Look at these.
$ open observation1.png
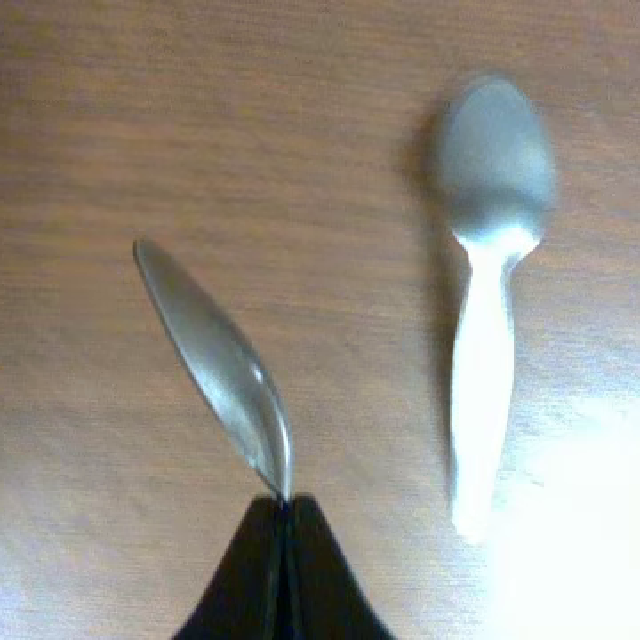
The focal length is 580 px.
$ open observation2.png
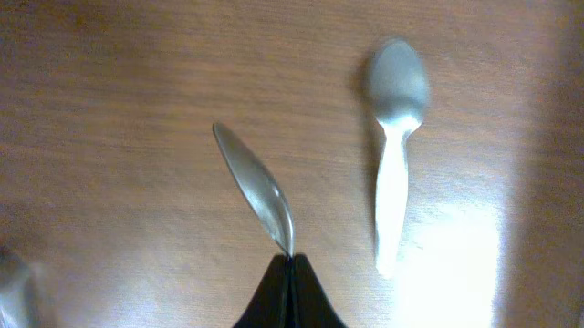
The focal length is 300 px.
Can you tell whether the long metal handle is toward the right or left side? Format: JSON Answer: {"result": "right"}
